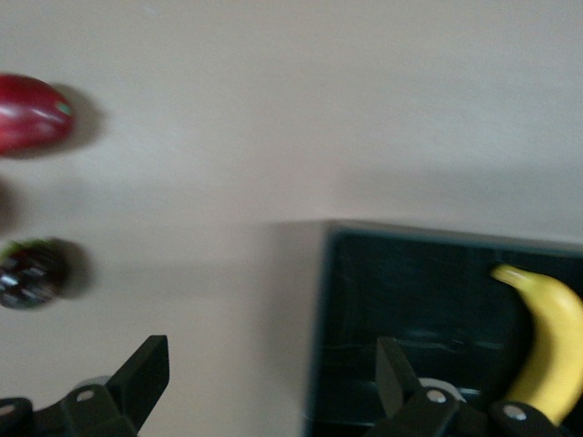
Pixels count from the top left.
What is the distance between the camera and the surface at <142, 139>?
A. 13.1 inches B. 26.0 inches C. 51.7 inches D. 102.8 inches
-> A. 13.1 inches
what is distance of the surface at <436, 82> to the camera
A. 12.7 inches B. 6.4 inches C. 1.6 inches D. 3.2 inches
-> A. 12.7 inches
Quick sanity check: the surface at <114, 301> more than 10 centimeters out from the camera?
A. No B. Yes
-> B. Yes
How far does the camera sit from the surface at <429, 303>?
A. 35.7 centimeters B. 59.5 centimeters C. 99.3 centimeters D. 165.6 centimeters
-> A. 35.7 centimeters
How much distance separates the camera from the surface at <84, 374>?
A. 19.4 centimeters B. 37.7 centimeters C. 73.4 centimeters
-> B. 37.7 centimeters
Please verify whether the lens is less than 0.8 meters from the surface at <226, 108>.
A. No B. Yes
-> B. Yes
